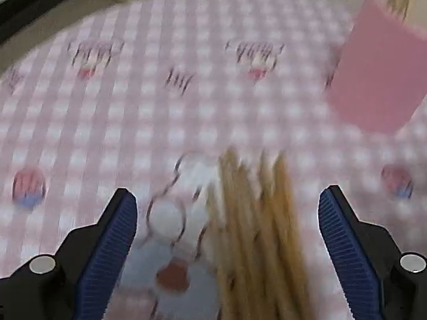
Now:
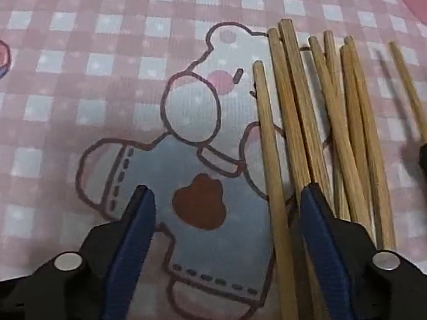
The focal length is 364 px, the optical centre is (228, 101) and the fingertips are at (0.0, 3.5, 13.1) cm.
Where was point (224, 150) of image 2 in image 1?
[188, 244]
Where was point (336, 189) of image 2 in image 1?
[263, 269]
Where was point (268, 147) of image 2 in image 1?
[215, 240]
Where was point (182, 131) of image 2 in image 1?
[160, 233]
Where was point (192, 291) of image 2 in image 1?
out of view
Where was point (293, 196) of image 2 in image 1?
[233, 271]
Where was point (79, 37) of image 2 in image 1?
[90, 171]
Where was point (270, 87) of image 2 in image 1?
[219, 199]
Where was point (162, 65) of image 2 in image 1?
[146, 189]
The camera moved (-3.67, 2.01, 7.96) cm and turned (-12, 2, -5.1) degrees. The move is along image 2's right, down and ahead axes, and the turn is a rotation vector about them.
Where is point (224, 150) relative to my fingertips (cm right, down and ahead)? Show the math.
Match in image 1: (188, 244)
Lens distortion: too large to triangulate
Depth ≈ 14.5 cm
Right of the camera = (x - centre x) · depth / focal length = (224 - 228) · 14.5 / 364 = -0.2 cm
Down from the camera = (y - centre y) · depth / focal length = (150 - 101) · 14.5 / 364 = 2.0 cm
From the fingertips = (right, down, depth) - fingertips = (-0.2, 2.0, 14.5) - (0.0, 3.5, 13.1) = (-0.2, -1.5, 1.4) cm
Between the fingers? no
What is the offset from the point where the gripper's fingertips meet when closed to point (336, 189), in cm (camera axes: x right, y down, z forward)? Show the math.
Match in image 1: (263, 269)
Lens distortion: large, but it mostly cancels out here
Without the rotation = (263, 269) rotated by (12, -2, 5.1) degrees = (237, 185)
Disparity in x = 237 - 336 = -99 px
Pixels from centre = 237 - 228 = 9 px
Depth = (focal length · move right - pixels from centre · move ahead) / disparity = (364 · (-3.67) - 9 · 7.96) / (-99) = (-1335.88 - 71.64) / (-99) = -1407.52 / (-99) = 14.2 cm
Right of the camera ≈ 4.4 cm
Down from the camera ≈ 3.6 cm
From the fingertips = (right, down, depth) - fingertips = (4.4, 3.6, 14.2) - (0.0, 3.5, 13.1) = (4.4, 0.1, 1.1) cm
Between the fingers? maybe
